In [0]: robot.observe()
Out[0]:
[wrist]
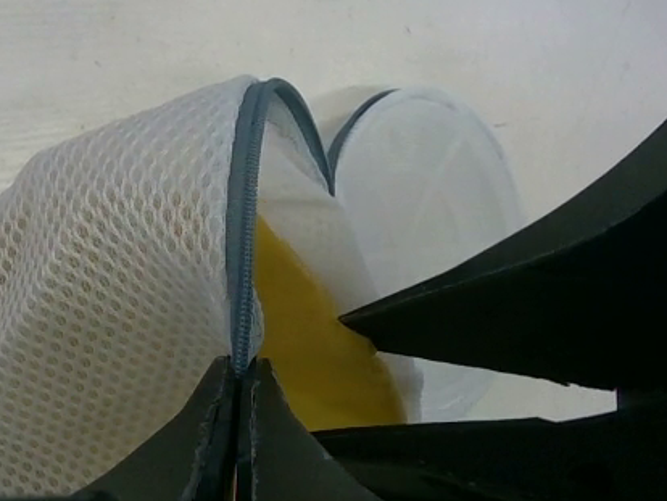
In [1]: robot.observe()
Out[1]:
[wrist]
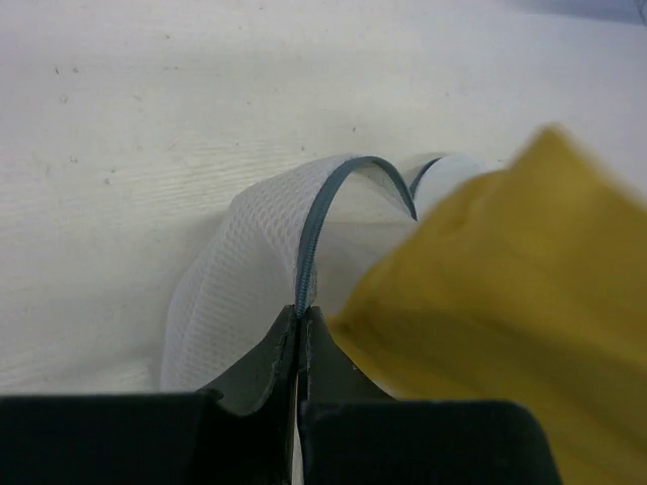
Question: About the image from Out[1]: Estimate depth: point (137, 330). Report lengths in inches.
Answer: 8.4

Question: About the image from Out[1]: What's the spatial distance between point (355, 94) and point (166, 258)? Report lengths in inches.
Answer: 6.8

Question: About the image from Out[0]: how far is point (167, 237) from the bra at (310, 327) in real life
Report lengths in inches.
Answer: 2.3

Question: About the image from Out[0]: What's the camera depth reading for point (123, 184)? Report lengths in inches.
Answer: 5.6

